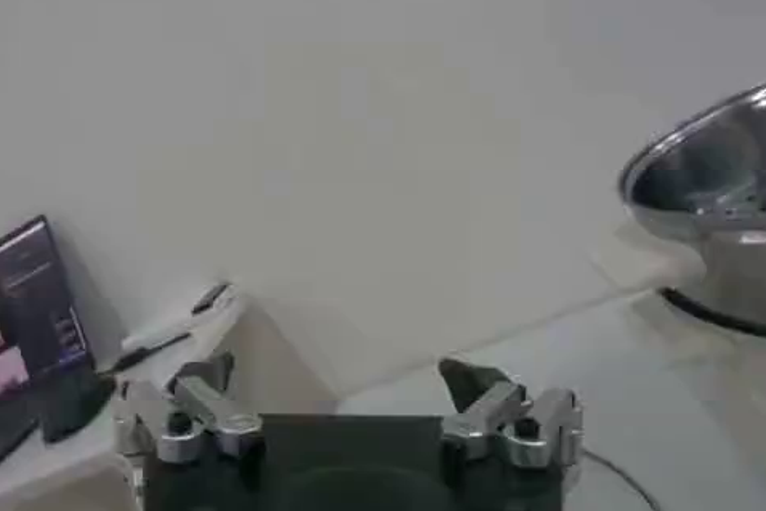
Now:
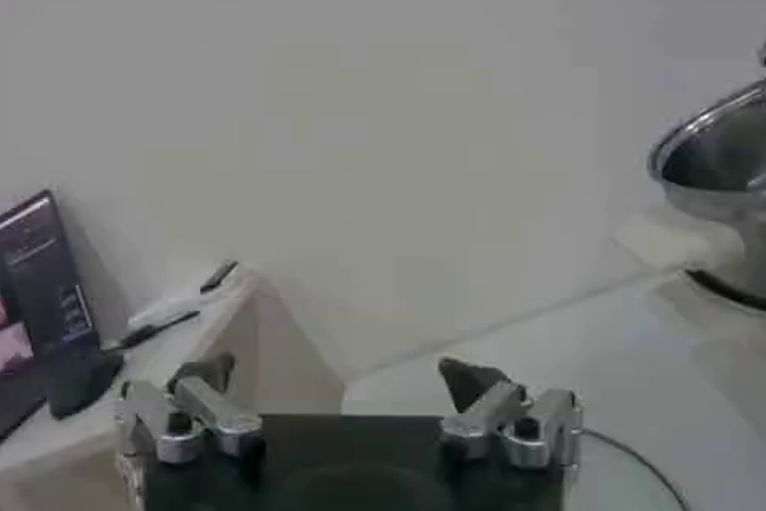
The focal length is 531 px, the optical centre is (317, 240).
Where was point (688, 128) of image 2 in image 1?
[656, 149]
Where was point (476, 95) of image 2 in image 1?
[459, 115]
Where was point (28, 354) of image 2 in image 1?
[23, 378]
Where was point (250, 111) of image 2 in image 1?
[239, 135]
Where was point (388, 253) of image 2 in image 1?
[377, 272]
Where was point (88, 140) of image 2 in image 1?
[82, 165]
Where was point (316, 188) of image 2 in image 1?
[305, 209]
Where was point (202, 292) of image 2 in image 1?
[193, 314]
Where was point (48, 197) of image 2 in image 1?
[43, 222]
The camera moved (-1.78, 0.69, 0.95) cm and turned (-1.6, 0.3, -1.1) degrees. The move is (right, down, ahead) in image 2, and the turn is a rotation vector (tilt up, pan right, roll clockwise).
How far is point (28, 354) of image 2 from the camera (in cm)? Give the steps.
In image 1: (23, 378)
Lens distortion: small
Corrected for the turn = (23, 378) rotated by (1.6, -0.3, 1.1) degrees = (19, 357)
Disparity in x = 19 - 28 = -9 px, too small to triangulate
Depth ~ 85.1 cm
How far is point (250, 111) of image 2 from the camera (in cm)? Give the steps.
In image 1: (239, 135)
Lens distortion: small
Corrected for the turn = (239, 135) rotated by (1.6, -0.3, 1.1) degrees = (238, 118)
Disparity in x = 238 - 250 = -12 px
Pixels from centre = 238 - 317 = -79 px
Depth = (focal length * move right - pixels from centre * move ahead) / disparity = (531 * (-1.78) - (-79) * 0.95) / (-12) = (-945.18 - (-75.05)) / (-12) = -870.13 / (-12) = 72.5 cm
